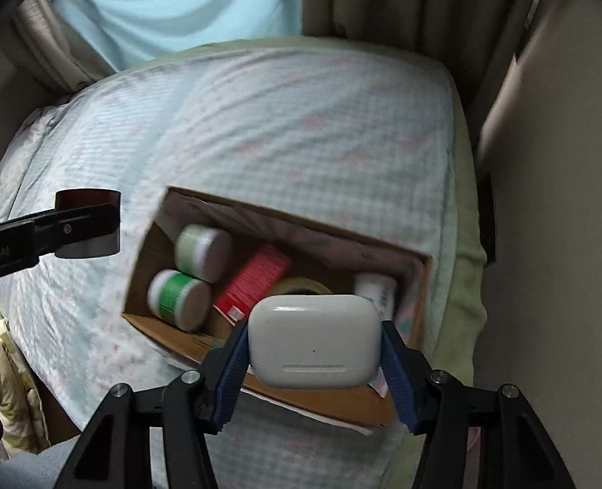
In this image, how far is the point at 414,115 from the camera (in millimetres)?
383

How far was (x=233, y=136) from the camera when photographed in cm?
41.5

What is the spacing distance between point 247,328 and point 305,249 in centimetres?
20.5

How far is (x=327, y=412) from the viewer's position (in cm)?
18.6

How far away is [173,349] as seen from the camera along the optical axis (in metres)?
0.221

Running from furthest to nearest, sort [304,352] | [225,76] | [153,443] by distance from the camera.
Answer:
[225,76]
[153,443]
[304,352]

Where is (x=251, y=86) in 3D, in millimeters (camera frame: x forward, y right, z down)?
(458, -106, -330)

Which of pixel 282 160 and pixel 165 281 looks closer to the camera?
pixel 165 281

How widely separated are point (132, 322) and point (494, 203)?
733 mm

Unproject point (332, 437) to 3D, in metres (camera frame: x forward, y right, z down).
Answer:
(0.249, 0.036, 0.235)

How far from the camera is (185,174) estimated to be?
40.7 cm

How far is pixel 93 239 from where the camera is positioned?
0.111 meters

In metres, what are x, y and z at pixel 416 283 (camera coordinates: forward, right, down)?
(0.228, 0.111, 0.037)

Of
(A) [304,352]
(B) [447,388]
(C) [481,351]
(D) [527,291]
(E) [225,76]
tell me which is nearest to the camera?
(B) [447,388]

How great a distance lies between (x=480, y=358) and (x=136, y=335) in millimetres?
631

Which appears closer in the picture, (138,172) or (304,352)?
(304,352)

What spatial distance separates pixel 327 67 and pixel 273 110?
6.56 inches

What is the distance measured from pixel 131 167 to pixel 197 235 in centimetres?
32.1

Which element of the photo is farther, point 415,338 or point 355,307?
point 415,338

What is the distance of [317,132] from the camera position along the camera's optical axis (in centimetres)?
39.2

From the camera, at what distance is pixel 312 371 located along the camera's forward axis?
0.284 ft

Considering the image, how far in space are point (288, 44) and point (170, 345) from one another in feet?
2.167

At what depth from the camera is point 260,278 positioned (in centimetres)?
29.0
